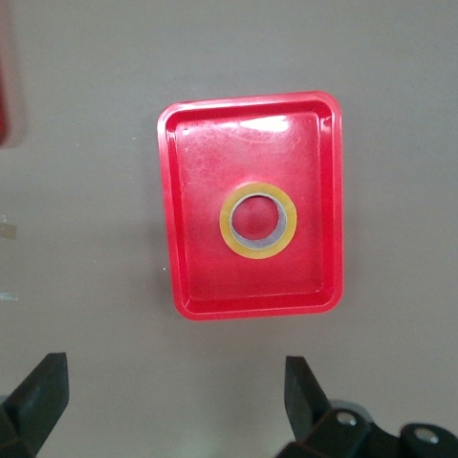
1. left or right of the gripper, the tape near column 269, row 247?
right
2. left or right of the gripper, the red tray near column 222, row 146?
right
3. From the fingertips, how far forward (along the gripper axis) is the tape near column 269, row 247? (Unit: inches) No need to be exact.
15
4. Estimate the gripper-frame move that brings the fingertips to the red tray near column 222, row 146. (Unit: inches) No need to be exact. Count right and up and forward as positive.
2, 5, 16
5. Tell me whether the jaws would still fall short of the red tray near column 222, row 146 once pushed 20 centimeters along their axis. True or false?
true
